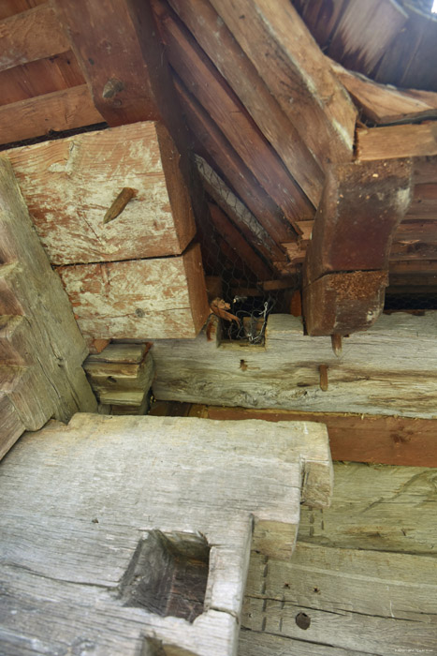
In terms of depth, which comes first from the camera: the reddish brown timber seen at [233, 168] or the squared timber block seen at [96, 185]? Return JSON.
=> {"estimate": "squared timber block"}
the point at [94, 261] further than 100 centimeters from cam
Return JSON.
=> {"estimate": false}
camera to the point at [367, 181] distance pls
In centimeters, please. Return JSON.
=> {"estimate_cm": 62.7}
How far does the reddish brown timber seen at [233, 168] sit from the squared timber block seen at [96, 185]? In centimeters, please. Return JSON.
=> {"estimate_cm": 33.4}
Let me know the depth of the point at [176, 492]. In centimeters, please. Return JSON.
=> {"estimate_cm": 69.0}
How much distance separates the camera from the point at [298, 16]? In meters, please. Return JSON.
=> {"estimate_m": 0.574}
